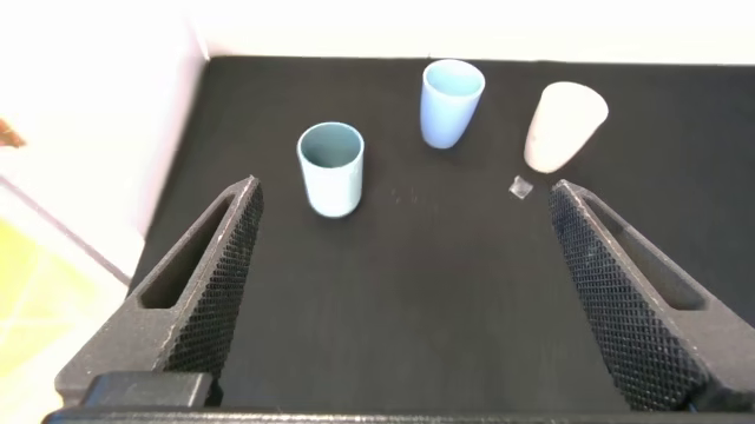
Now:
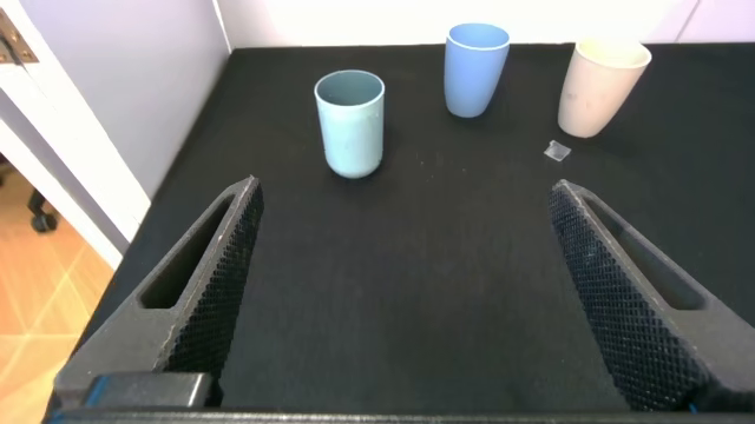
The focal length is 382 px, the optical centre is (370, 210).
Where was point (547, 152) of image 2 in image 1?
[512, 189]
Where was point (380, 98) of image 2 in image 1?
[359, 158]
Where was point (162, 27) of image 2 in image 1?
[140, 61]
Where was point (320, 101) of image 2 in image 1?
[303, 160]
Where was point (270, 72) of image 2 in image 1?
[249, 86]
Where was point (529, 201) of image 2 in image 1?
[492, 242]
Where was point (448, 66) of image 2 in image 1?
[425, 105]
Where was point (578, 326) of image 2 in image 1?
[524, 366]
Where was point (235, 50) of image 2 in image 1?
[212, 58]
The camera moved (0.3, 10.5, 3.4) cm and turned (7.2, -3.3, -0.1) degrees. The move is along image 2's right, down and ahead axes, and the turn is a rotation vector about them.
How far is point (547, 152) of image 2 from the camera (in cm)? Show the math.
Match in image 1: (512, 189)
Lens distortion: small
With the camera's turn undone = (512, 189) rotated by (-7.2, 3.3, 0.1) degrees = (538, 237)
Disparity in y = 237 - 152 = 85 px
Pixels from centre = 237 - 210 = 27 px
Depth = (focal length * move down - pixels from centre * move ahead) / disparity = (382 * 10.5 - 27 * 3.4) / 85 = (4011 - 91.8) / 85 = 3919.2 / 85 = 46.1 cm
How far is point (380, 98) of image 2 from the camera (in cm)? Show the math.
Match in image 1: (359, 158)
Lens distortion: small
With the camera's turn undone = (359, 158) rotated by (-7.2, 3.3, 0.1) degrees = (381, 206)
Disparity in y = 206 - 98 = 108 px
Pixels from centre = 206 - 210 = -4 px
Depth = (focal length * move down - pixels from centre * move ahead) / disparity = (382 * 10.5 - (-4) * 3.4) / 108 = (4011 - (-13.6)) / 108 = 4024.6 / 108 = 37.3 cm
